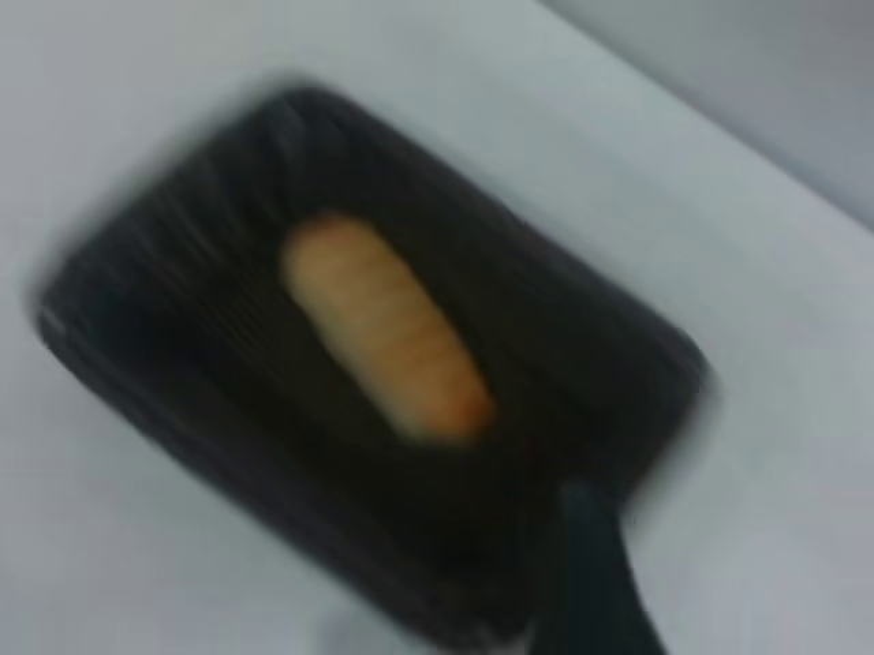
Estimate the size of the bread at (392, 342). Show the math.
True span ≈ 15.5 cm
Edges: (306, 224), (467, 443)
Span in pixels = √((467 − 306)² + (443 − 224)²) = 272 px
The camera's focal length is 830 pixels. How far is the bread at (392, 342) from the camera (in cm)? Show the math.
Distance = focal length × true span ÷ span in pixels = 830 × 15.5 ÷ 272 = 47.3 cm
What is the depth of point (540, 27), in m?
0.588
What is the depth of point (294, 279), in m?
0.462
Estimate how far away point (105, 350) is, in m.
0.380
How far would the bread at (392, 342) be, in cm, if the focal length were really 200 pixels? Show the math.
Distance = focal length × true span ÷ span in pixels = 200 × 15.5 ÷ 272 = 11.4 cm
